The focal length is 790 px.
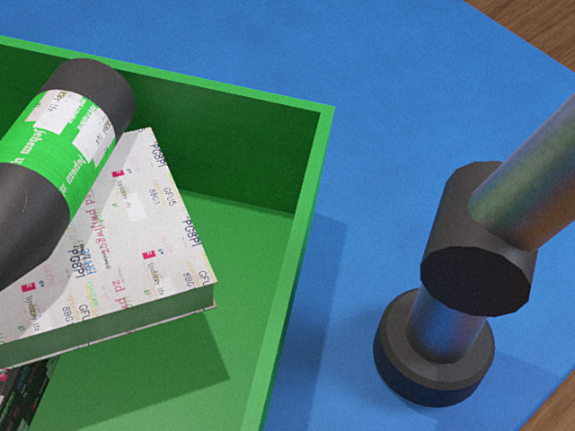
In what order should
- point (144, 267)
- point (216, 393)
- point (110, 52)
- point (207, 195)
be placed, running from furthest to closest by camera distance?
point (110, 52) → point (207, 195) → point (216, 393) → point (144, 267)

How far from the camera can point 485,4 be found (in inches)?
90.56

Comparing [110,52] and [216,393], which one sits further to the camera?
[110,52]

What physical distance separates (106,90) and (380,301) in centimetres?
25.3

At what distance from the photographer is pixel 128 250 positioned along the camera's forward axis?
499mm

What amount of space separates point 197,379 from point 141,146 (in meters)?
0.17

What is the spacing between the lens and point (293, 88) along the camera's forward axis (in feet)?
2.43

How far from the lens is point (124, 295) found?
477mm

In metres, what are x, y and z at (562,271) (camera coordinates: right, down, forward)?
(0.222, 0.045, 0.637)

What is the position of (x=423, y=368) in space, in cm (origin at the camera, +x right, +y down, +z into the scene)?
(9.1, 10.3, 53.0)

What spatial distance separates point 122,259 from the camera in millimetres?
494

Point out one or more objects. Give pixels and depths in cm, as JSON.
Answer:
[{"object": "bottle", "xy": [22, 200], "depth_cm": 43.2}]

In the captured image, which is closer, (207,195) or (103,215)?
(103,215)

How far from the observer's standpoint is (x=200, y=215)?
63.3 cm

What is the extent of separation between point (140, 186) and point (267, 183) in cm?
12.0

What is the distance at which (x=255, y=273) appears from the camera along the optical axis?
60.4cm

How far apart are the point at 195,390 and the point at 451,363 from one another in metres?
0.17

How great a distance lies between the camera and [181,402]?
0.53 meters
